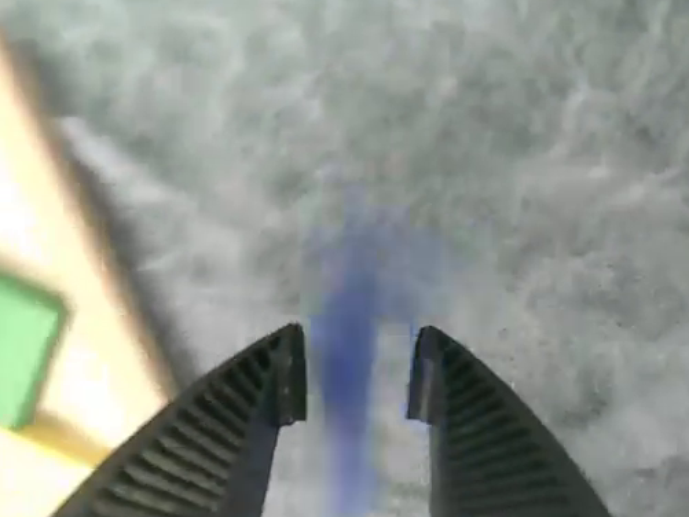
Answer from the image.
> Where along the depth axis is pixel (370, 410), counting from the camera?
About 15.8 cm.
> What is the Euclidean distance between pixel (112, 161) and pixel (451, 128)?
About 7.7 cm.
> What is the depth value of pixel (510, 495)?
About 8.6 cm.
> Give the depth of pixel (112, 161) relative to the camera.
About 14.1 cm.
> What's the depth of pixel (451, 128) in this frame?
About 13.6 cm.
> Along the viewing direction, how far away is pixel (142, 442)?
About 9.3 cm.
